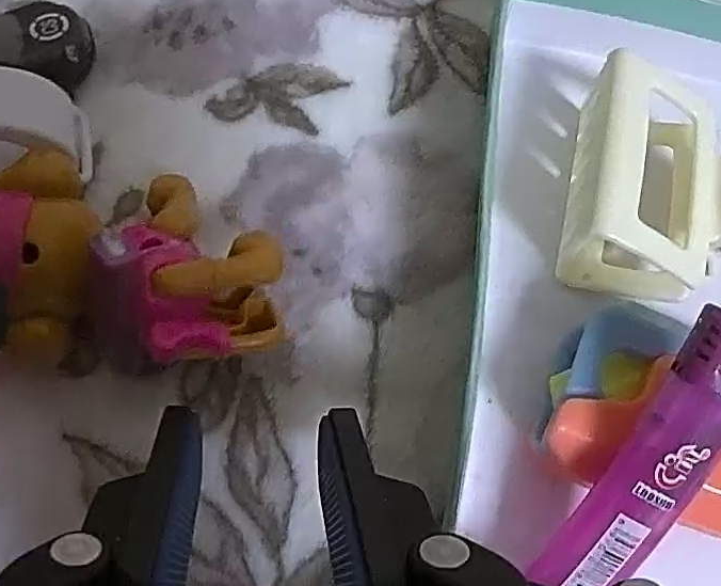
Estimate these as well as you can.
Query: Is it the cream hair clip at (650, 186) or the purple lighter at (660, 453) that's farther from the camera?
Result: the cream hair clip
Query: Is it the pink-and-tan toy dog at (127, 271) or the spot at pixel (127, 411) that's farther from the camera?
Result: the spot at pixel (127, 411)
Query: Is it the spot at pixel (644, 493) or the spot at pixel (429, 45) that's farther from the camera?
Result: the spot at pixel (429, 45)
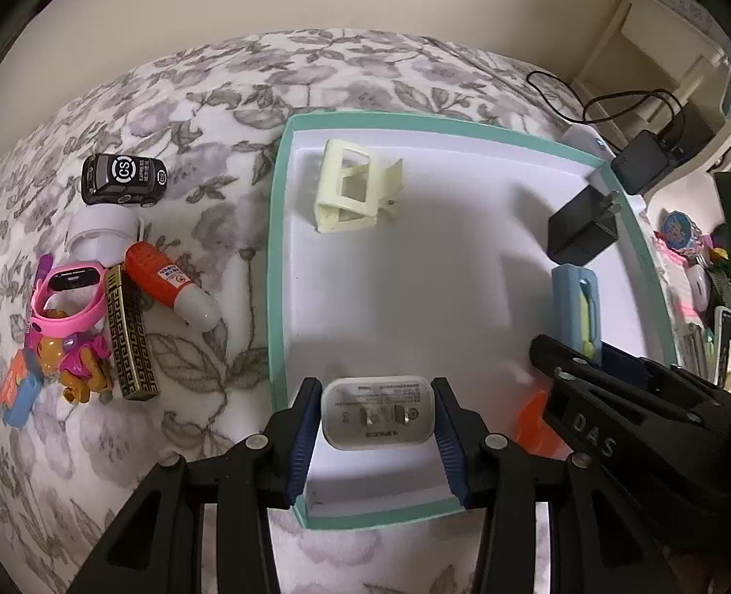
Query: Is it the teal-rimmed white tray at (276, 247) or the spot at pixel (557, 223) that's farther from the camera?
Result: the spot at pixel (557, 223)
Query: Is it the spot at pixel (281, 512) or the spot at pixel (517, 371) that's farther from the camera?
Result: the spot at pixel (517, 371)
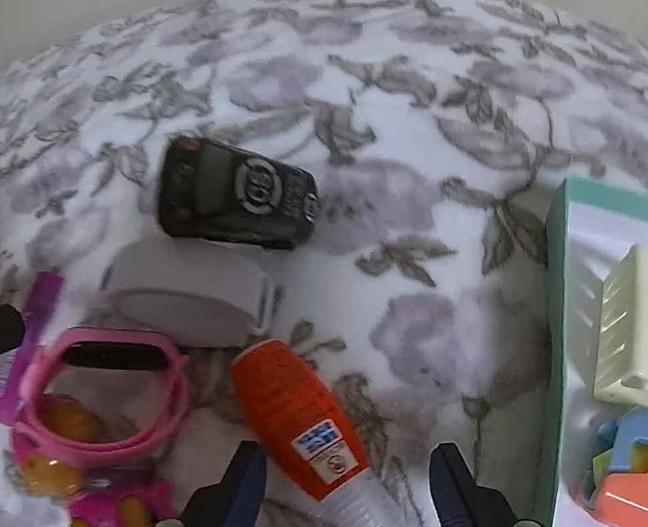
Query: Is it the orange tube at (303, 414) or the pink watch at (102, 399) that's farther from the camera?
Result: the pink watch
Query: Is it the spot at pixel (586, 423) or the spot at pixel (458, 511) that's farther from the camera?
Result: the spot at pixel (586, 423)
